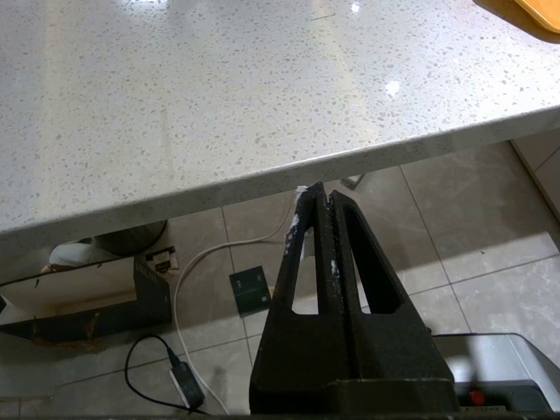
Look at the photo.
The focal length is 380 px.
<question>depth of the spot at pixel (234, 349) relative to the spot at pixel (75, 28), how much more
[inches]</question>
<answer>27.6 inches.</answer>
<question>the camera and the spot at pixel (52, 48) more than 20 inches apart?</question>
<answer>No.</answer>
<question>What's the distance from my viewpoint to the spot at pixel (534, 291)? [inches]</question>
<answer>42.1 inches.</answer>
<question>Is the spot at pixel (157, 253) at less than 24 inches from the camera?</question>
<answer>No.</answer>
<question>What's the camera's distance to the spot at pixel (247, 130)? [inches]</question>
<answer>12.5 inches.</answer>
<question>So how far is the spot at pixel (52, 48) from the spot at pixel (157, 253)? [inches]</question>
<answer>36.2 inches.</answer>
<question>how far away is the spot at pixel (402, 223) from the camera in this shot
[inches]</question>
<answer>47.2 inches.</answer>
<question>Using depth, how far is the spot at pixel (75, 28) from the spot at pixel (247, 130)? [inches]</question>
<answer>8.8 inches.</answer>
